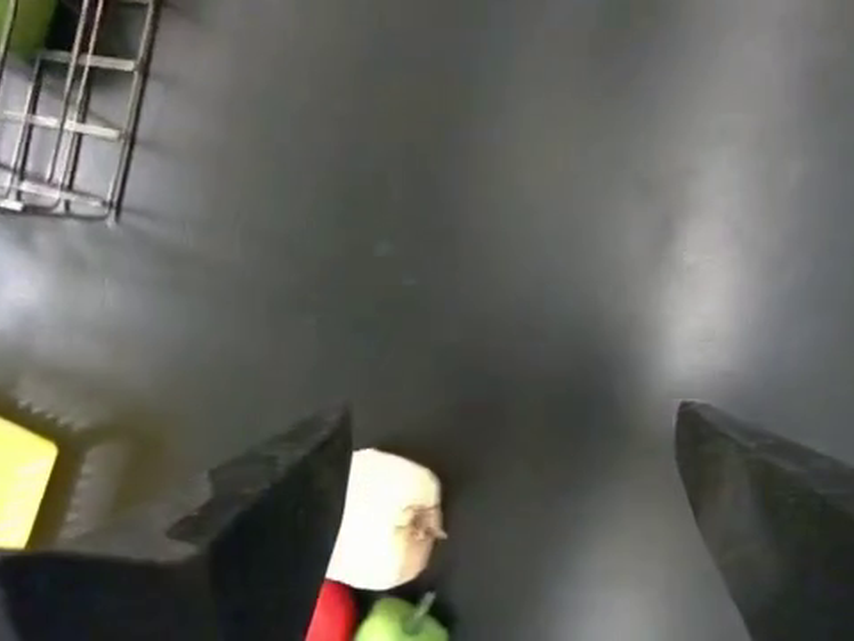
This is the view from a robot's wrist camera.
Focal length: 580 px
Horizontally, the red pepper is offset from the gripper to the left.
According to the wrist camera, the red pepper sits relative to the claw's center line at 3.9 inches down.
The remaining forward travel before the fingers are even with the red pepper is 1.9 inches.
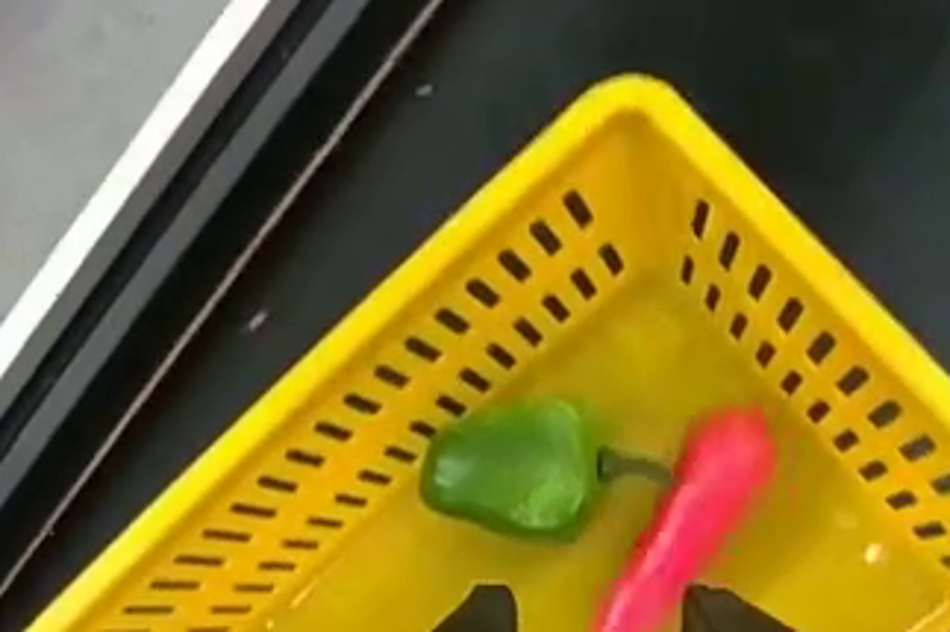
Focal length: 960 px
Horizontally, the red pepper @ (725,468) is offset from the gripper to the right.
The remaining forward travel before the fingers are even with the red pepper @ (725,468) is 2.5 inches.
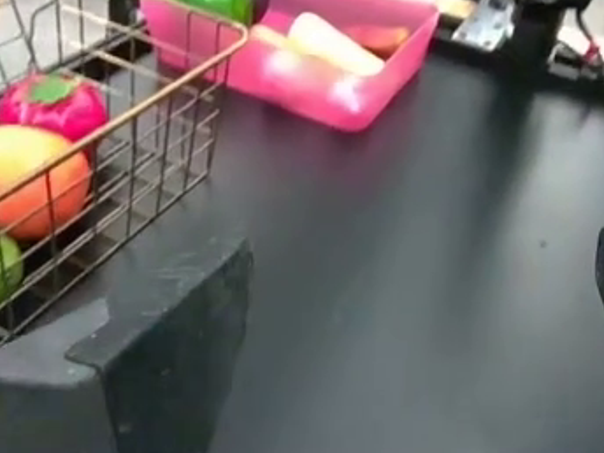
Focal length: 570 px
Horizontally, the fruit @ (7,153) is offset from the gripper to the left.
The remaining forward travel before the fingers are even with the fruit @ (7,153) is 8.7 inches.
